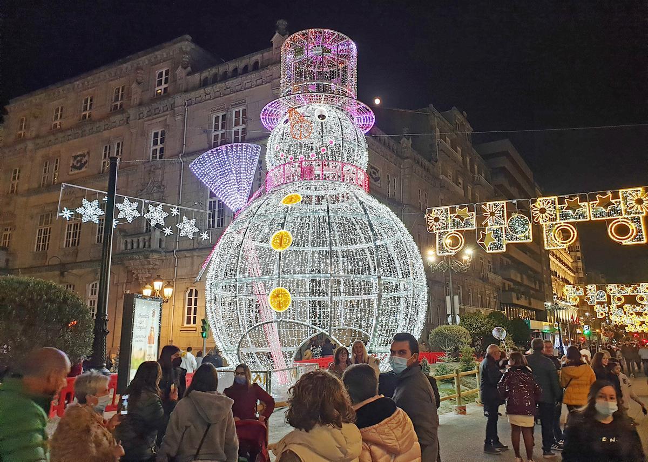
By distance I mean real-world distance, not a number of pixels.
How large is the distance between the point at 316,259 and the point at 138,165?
17780mm

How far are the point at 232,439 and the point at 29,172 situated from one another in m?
32.9

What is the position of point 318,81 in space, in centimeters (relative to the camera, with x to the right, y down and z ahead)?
(-13, -336, 1040)

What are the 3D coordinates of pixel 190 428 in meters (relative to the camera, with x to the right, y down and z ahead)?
(-0.97, 1.44, 3.37)

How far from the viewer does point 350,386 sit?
2.88 metres

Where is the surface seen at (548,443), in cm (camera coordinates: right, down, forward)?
(333, 315, 687)

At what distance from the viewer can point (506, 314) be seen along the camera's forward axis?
48469mm

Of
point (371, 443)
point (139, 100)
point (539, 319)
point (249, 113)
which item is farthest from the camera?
point (539, 319)

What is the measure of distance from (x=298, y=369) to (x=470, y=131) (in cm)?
4246

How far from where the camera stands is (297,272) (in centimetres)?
1142

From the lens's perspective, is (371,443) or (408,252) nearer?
(371,443)

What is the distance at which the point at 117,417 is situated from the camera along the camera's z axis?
134 inches

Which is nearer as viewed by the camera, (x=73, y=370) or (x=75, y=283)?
(x=73, y=370)

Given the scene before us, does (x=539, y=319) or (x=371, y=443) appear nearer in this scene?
(x=371, y=443)

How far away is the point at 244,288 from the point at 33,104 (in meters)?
29.6

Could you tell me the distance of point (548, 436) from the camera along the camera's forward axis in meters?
6.85

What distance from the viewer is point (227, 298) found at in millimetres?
9812

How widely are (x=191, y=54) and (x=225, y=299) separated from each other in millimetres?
20221

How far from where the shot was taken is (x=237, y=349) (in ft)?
31.3

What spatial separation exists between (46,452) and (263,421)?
8.99 ft

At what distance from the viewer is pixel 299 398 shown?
251cm

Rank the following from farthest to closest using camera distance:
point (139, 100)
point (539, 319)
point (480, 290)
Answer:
point (539, 319), point (480, 290), point (139, 100)

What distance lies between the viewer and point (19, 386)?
2793 mm
